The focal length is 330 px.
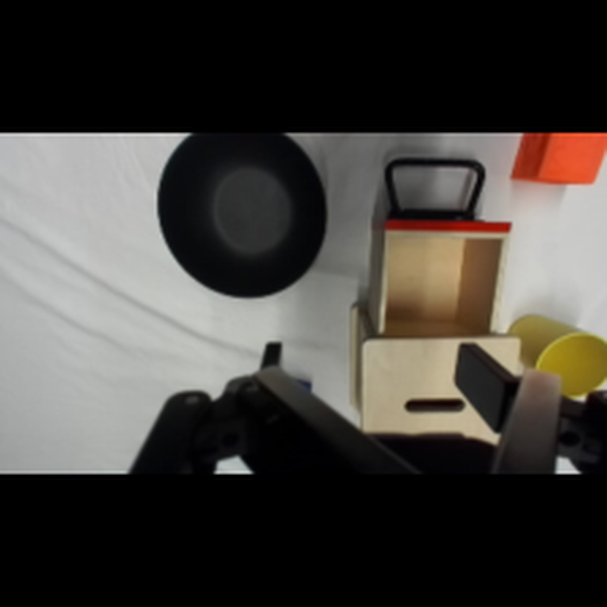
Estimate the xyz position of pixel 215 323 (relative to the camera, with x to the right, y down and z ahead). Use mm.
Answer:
(-121, 22, 443)

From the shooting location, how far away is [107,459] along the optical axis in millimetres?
526

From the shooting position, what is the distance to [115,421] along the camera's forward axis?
1.648 feet

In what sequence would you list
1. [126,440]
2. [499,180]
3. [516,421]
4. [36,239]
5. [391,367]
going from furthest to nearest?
[126,440] > [36,239] > [499,180] > [391,367] > [516,421]

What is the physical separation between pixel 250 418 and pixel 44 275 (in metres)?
0.470

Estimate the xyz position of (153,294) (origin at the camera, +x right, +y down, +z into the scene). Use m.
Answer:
(-0.201, -0.018, 0.435)

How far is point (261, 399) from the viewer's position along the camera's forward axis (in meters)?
0.102

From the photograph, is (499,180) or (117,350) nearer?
(499,180)

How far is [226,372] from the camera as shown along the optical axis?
466 mm

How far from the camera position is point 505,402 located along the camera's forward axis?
0.380 feet

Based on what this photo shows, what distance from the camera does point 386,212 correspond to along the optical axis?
0.390 metres

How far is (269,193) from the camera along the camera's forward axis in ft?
1.276

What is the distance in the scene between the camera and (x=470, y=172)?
1.224 ft

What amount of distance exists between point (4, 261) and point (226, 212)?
12.03 inches

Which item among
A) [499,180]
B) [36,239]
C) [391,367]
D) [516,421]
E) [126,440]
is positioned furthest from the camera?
[126,440]

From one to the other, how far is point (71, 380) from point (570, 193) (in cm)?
69.8

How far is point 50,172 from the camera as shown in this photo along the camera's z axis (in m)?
0.393

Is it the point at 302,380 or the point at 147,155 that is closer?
the point at 147,155

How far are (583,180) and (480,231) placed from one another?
12.3 centimetres

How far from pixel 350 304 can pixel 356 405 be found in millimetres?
138

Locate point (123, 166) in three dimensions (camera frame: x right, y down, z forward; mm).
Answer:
(-215, -167, 388)

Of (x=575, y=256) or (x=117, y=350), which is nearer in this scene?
(x=575, y=256)

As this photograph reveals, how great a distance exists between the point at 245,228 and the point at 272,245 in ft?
0.126
